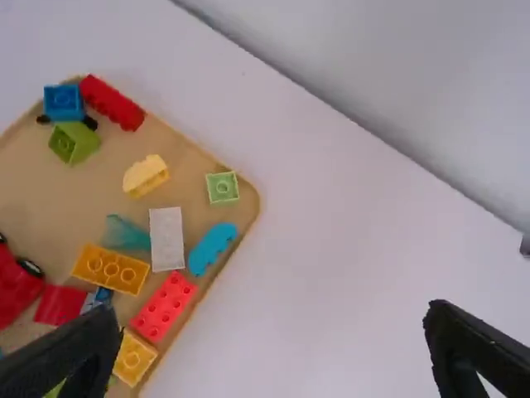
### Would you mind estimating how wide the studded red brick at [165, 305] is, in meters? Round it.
Best guess: 0.03 meters.

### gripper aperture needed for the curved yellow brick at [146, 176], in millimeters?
Approximately 33 millimeters.

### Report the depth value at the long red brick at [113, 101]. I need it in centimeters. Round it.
I'd estimate 34 centimeters.

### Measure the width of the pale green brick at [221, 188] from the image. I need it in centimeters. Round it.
3 centimeters

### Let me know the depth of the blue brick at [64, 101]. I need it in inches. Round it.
The blue brick at [64, 101] sits about 13 inches away.

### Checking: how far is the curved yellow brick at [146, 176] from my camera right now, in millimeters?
Its depth is about 325 millimeters.

